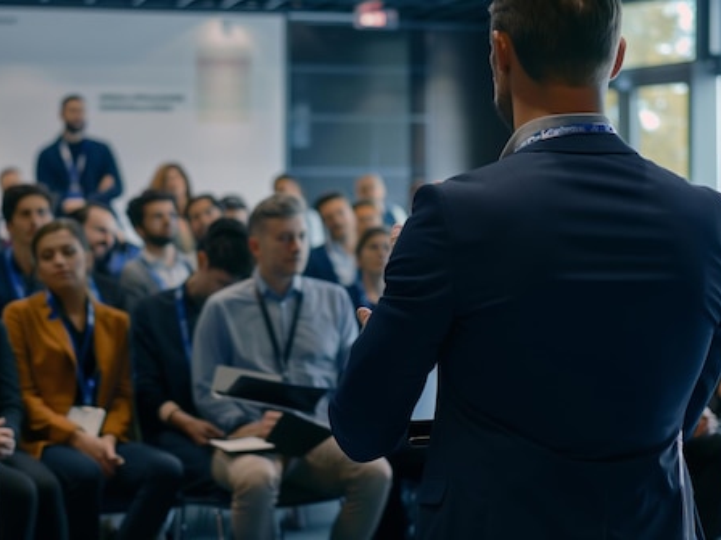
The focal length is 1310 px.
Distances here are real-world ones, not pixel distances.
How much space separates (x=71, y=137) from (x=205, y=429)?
7064 millimetres

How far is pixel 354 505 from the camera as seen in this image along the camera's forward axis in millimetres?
4582

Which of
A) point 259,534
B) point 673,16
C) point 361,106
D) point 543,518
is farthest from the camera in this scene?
point 361,106

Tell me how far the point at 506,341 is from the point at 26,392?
11.5 feet

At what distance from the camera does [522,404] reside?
4.92 ft

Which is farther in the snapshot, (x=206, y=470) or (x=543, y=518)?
(x=206, y=470)

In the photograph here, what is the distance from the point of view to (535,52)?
152 centimetres

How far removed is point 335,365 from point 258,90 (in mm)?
10968

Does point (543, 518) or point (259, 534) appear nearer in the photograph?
point (543, 518)

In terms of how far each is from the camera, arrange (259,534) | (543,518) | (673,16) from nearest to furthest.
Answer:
(543,518)
(259,534)
(673,16)

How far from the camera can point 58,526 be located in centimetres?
438

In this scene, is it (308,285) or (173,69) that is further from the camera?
(173,69)

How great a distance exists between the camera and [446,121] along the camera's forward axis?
1738 centimetres

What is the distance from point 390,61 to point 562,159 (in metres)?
15.7

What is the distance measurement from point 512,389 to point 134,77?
14177 millimetres

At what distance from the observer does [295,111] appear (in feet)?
53.4

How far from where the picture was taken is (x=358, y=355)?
1518 millimetres

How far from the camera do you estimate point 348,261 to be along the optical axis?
789 cm

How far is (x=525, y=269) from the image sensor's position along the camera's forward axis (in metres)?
1.48

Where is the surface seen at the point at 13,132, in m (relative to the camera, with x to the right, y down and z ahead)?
(-3.90, -1.55, 14.73)

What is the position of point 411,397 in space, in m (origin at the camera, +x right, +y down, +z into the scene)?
(0.06, 0.15, 1.52)

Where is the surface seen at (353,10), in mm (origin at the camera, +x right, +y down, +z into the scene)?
(-91, -3268, 16532)

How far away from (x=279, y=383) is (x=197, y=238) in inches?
153
